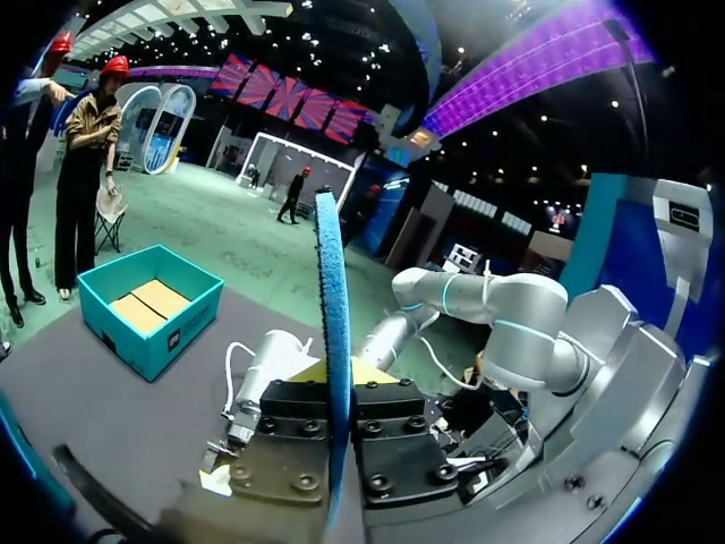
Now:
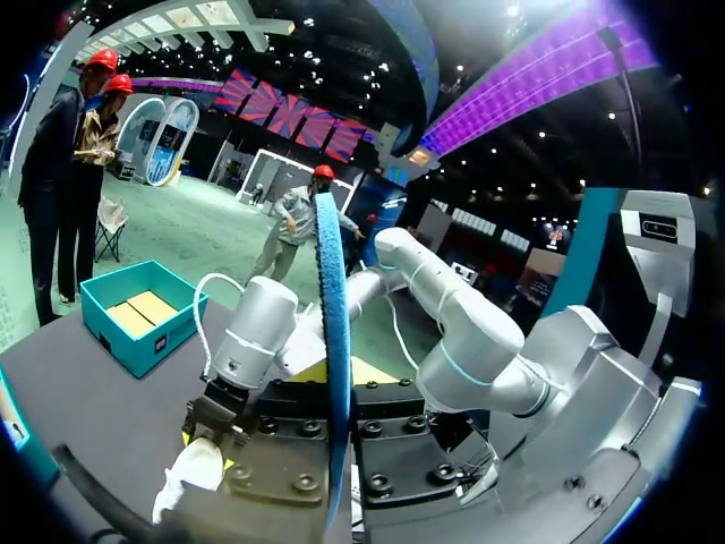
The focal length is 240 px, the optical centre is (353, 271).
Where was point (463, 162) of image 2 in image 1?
[464, 144]
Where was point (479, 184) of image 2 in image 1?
[480, 165]
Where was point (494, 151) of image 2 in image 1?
[495, 133]
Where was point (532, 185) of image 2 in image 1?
[534, 168]
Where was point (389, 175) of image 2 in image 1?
[390, 155]
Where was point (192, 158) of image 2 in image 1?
[189, 144]
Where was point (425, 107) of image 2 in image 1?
[428, 88]
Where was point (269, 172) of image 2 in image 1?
[268, 155]
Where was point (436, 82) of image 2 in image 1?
[439, 63]
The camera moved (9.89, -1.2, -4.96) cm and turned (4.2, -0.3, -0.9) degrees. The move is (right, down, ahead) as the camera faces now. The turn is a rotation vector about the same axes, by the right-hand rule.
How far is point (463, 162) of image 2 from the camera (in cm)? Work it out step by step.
Match in image 1: (464, 144)
Lens distortion: too large to triangulate
Depth by eye ≈ 553.3 cm
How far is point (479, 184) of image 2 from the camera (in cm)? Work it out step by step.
Match in image 1: (480, 165)
Lens distortion: too large to triangulate
Depth by eye ≈ 574.2 cm
